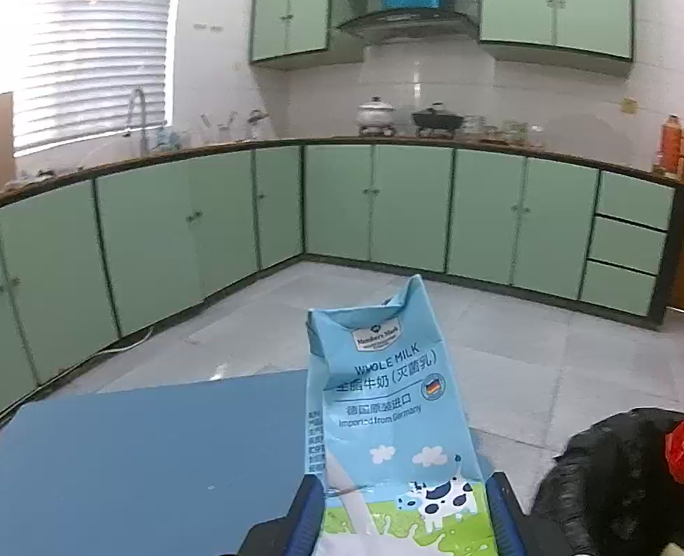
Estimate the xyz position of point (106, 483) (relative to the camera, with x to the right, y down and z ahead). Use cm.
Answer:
(-22.9, 17.3, 32.7)

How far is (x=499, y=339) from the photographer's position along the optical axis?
163.9cm

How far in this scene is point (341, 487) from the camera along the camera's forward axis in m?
0.118

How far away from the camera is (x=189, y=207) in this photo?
72.89 inches

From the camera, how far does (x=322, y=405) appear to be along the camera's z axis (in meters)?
0.141

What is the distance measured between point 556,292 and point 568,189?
515 millimetres

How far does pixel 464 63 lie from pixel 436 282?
1366mm

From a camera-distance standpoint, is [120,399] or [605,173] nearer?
[120,399]

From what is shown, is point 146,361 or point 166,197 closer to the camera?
point 146,361

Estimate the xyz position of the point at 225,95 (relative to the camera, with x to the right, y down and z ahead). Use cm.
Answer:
(-75.2, -117.8, 251.2)

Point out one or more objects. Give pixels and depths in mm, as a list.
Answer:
- blue-covered table (122, 471): 344 mm

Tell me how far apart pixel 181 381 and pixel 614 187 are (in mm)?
1963

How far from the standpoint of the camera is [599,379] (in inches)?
51.96

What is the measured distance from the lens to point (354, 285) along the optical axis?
7.419 feet

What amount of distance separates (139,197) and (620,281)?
7.047 feet

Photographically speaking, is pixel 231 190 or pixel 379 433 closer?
pixel 379 433

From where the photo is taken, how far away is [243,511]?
0.991 feet

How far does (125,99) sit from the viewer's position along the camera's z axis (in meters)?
1.936
